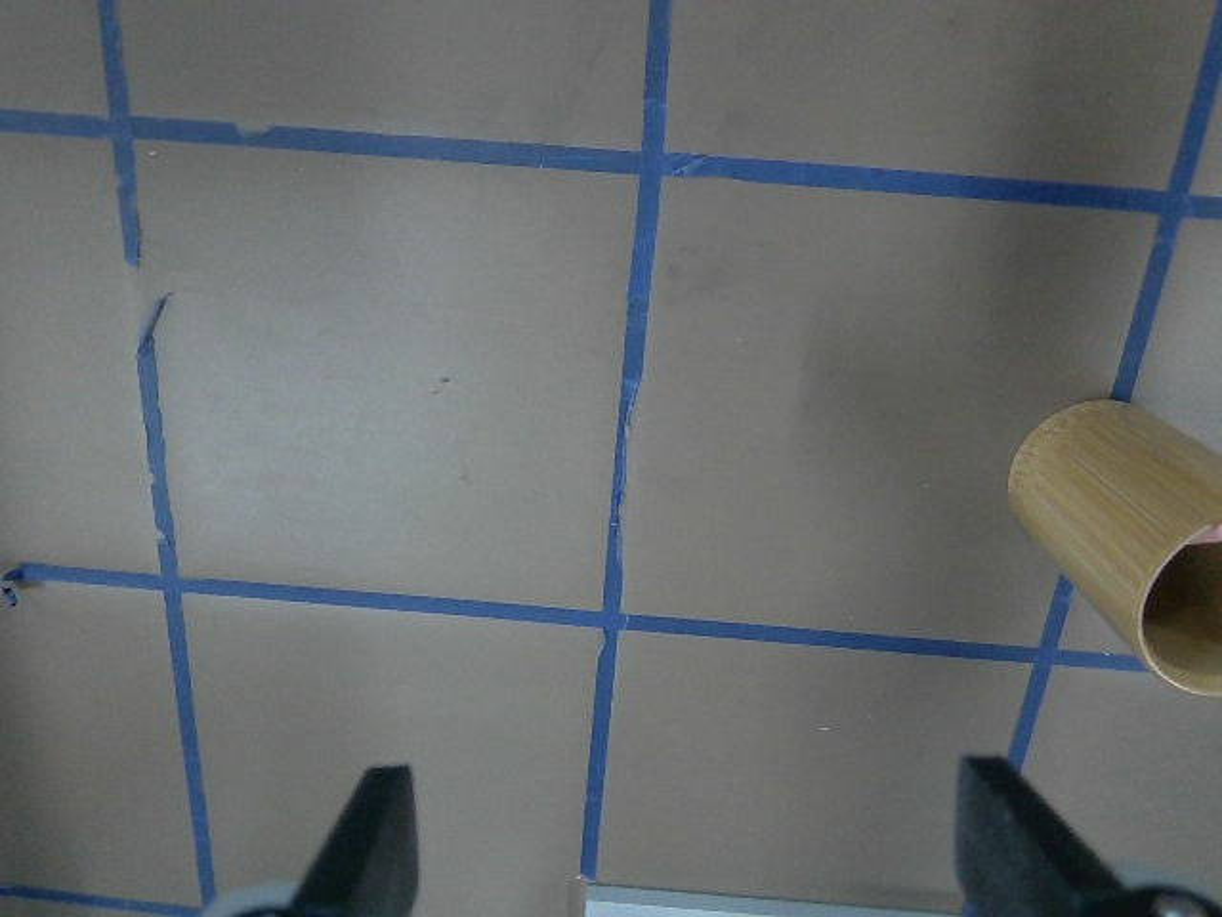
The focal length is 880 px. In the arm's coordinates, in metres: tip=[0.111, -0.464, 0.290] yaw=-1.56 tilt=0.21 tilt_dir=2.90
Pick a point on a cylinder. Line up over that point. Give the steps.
Cylinder: pixel (1127, 539)
Going straight down, the gripper lands at: (671, 401)
Error right in the picture ≈ 0.179 m
Error up in the picture ≈ -0.033 m
Picture right, in the arm's axes = (cos(yaw), sin(yaw)) = (cos(-1.56), sin(-1.56)) = (0.011, -1.000)
Picture up, in the arm's axes = (-sin(yaw), cos(yaw)) = (1.000, 0.011)
Move = error right × picture right + error up × picture up = 0.179 × (0.011, -1.000) + (-0.033) × (1.000, 0.011) = (-0.031, -0.179) m
New position = tip + move = (0.111, -0.464) + (-0.031, -0.179) = (0.080, -0.643) m
Distance to move = √((-0.031)² + (-0.179)²) = 0.182 m
Lined up to begin with (within 0.02 m)? 0.182 ≥ 0.02, so no
